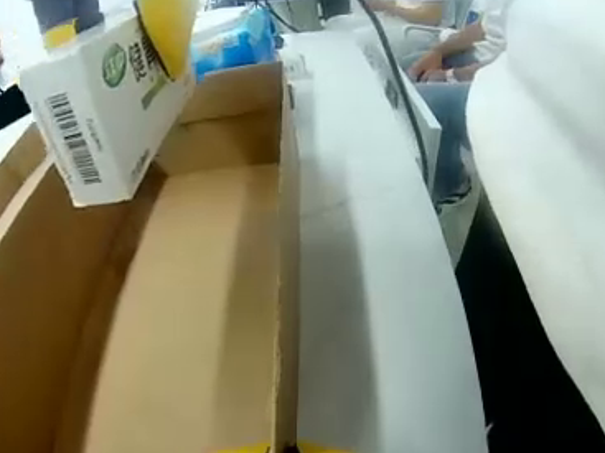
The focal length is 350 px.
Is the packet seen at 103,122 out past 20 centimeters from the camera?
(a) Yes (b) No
(b) No
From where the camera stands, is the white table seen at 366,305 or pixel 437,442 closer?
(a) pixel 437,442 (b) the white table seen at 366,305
(a) pixel 437,442
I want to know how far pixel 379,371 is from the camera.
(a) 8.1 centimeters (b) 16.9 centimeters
(b) 16.9 centimeters
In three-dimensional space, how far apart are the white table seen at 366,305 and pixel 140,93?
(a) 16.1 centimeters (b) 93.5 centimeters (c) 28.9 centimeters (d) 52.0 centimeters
(a) 16.1 centimeters
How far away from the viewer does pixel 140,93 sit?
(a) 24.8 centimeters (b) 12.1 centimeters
(b) 12.1 centimeters
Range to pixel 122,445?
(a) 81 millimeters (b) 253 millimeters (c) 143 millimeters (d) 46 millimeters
(c) 143 millimeters
